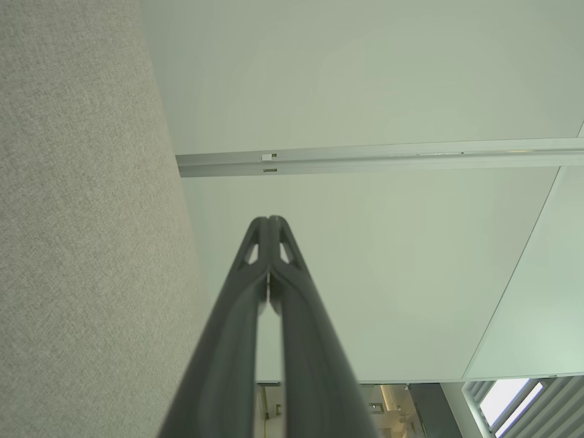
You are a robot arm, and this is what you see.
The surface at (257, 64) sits 59 centimetres from the camera.
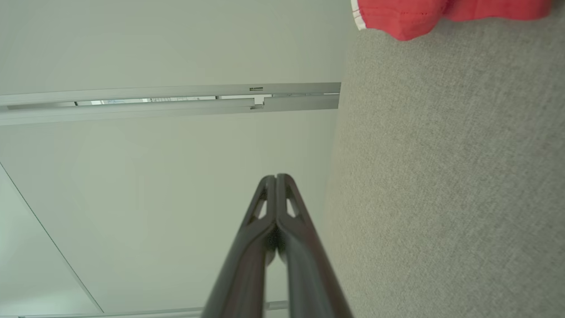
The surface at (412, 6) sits 15 centimetres from the camera.
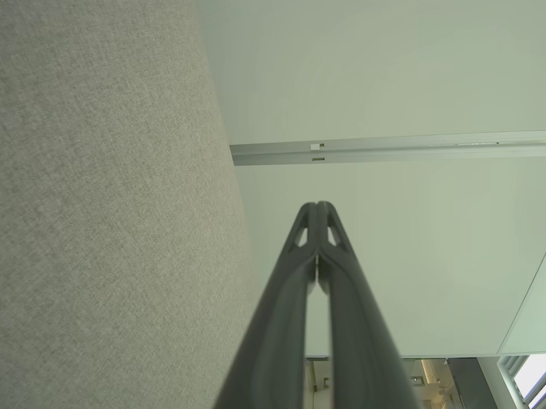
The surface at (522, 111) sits 54 centimetres from the camera.
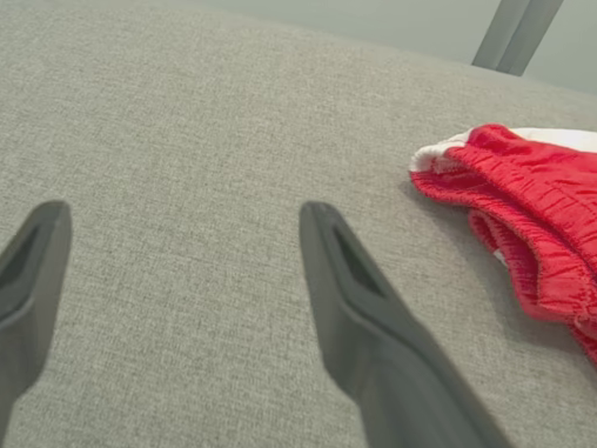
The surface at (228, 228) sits 25 centimetres from the camera.
